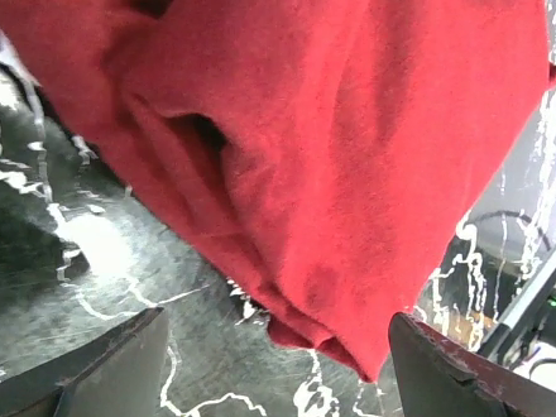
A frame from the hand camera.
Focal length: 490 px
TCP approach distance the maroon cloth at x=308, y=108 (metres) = 0.043
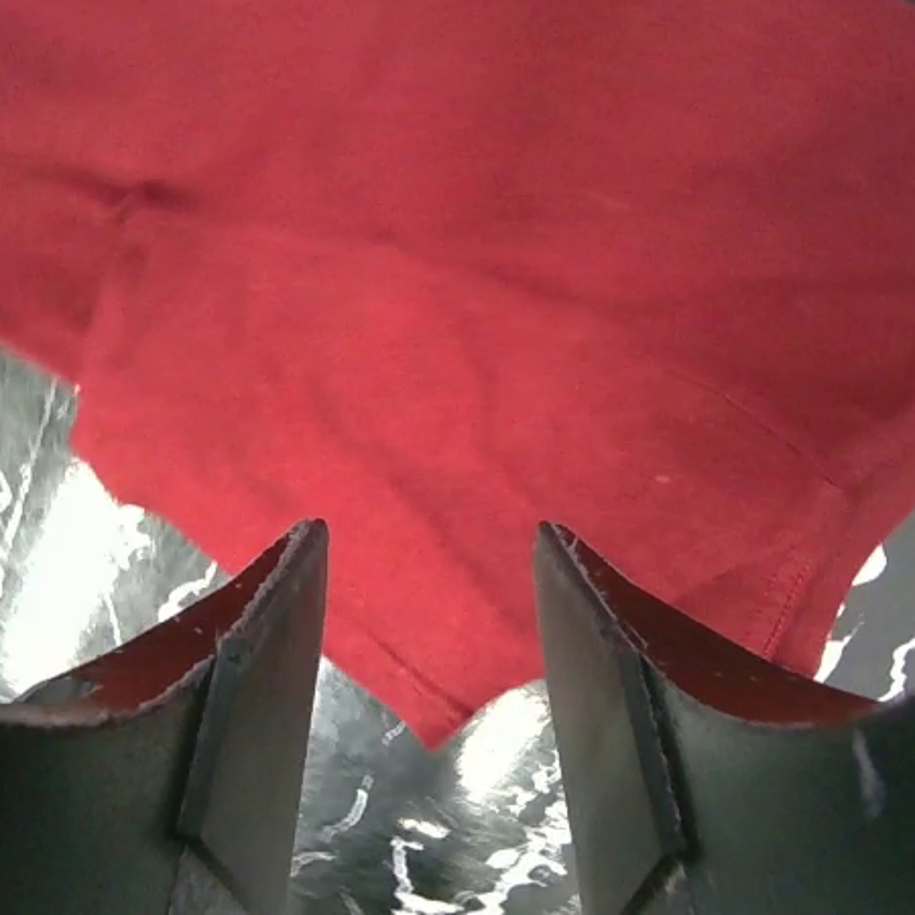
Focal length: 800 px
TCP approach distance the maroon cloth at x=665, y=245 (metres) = 0.091
